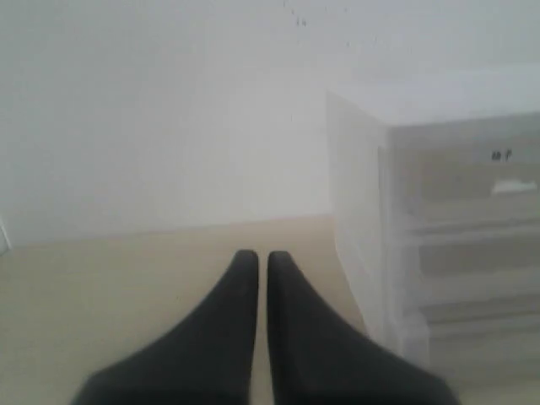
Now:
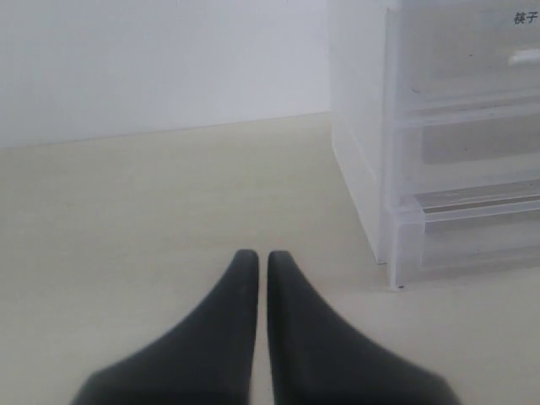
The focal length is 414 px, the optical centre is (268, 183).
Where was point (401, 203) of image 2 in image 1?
[404, 316]
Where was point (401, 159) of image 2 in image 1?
[401, 274]
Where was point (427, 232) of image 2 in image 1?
[431, 345]
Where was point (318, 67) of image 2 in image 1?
[321, 172]
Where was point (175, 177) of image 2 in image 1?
[183, 278]
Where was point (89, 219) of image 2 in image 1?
[97, 322]
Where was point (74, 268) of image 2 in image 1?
[80, 375]
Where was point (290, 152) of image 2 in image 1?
[296, 253]
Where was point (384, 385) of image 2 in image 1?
on the gripper
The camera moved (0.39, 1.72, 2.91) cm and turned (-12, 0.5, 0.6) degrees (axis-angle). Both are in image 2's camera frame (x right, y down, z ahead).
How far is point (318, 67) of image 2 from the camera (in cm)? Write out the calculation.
Match in image 1: (321, 172)
Lens distortion: small
Corrected for the turn = (321, 172) rotated by (12, -0.5, -0.6) degrees = (318, 83)
Disparity in y = 83 − 67 = 16 px
Pixels from centre = 83 − 183 = -100 px
Depth = (focal length × move down − pixels from centre × move ahead) ÷ disparity = (414 × 1.72 − (-100) × 2.91) ÷ 16 = (712.08 − (-291)) ÷ 16 = 1003.08 ÷ 16 = 62.7 cm
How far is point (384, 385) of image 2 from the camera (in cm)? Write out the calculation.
Match in image 1: it moves with the camera, so can't triangulate
Depth by eye ≈ 5.1 cm
